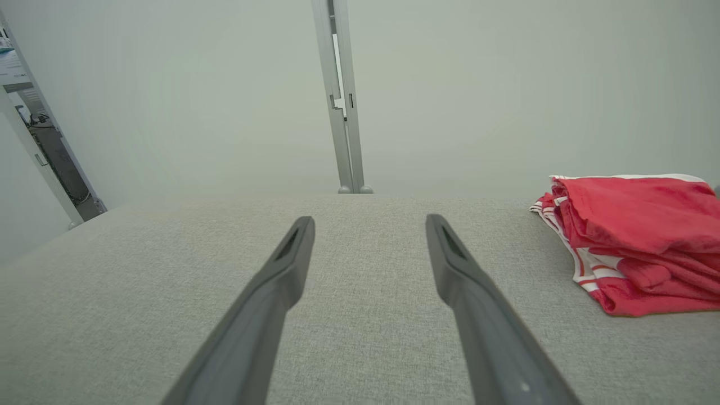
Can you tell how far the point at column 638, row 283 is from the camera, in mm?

The depth is 223 millimeters.

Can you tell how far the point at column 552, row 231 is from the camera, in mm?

The depth is 338 millimeters.

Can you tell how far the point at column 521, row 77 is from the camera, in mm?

The depth is 634 millimeters.

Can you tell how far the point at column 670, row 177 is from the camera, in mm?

The depth is 299 millimeters.

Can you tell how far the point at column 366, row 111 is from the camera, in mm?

The depth is 740 millimeters.

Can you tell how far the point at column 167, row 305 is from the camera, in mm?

The depth is 290 millimeters.

